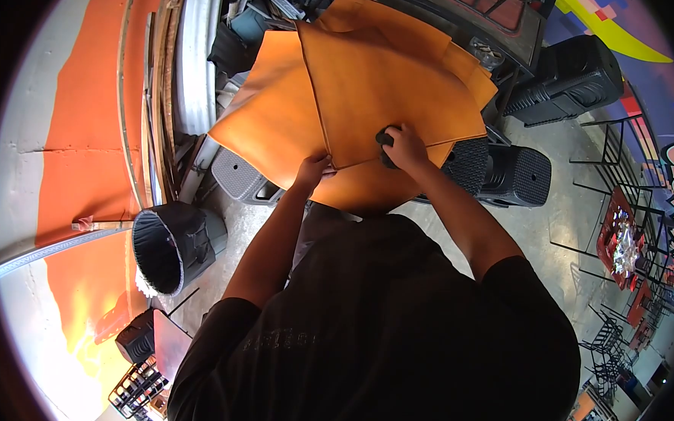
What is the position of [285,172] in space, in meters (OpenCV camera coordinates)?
(-0.149, -0.108, 0.659)

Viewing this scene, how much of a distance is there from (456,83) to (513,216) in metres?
1.238

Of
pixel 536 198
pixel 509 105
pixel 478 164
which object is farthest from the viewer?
pixel 509 105

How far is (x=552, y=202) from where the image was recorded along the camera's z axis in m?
1.297

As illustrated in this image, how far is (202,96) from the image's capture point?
1.266 m

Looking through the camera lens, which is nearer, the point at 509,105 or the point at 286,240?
the point at 286,240

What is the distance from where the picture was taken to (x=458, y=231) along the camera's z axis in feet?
1.376

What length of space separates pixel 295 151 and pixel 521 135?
5.564 ft

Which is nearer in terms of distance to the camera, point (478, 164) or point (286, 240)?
point (286, 240)

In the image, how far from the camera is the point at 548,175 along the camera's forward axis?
81.8 centimetres

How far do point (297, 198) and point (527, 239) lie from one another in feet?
5.766

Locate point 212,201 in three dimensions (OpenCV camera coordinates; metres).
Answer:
(-0.994, -0.074, 1.682)

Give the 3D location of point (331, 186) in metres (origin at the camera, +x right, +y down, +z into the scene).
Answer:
(-0.016, -0.068, 0.671)

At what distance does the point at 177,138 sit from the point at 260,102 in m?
1.489

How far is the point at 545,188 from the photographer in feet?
2.718

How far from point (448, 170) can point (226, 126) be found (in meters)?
0.733

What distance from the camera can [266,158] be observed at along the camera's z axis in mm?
663

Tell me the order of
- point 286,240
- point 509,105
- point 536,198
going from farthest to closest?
1. point 509,105
2. point 536,198
3. point 286,240

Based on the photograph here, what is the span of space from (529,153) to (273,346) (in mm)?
1247

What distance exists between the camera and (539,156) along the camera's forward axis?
0.819 meters

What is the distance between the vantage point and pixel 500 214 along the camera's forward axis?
4.355ft

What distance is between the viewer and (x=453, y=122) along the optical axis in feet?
1.978
